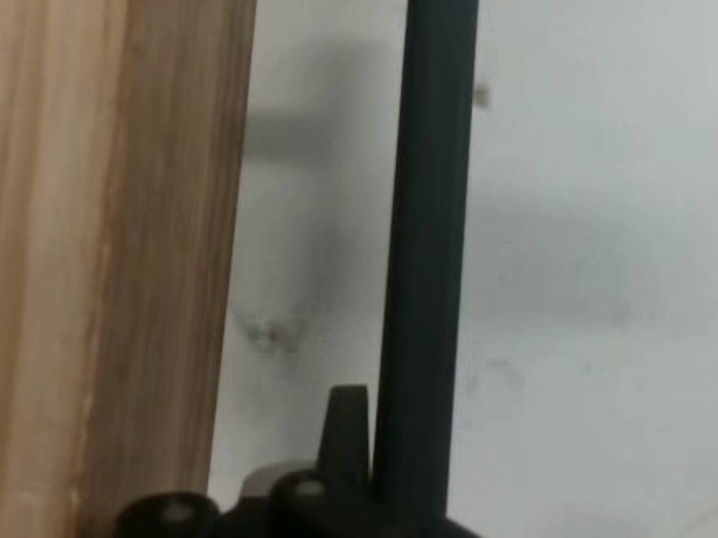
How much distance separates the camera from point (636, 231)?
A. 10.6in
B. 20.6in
A
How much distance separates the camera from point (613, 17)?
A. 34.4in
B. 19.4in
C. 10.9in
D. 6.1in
C
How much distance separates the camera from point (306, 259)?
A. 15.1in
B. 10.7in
B
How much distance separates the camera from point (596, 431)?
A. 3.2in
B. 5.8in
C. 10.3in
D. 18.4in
C
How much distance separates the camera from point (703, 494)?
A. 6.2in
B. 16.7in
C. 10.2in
C
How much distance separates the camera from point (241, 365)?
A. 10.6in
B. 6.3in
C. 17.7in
A
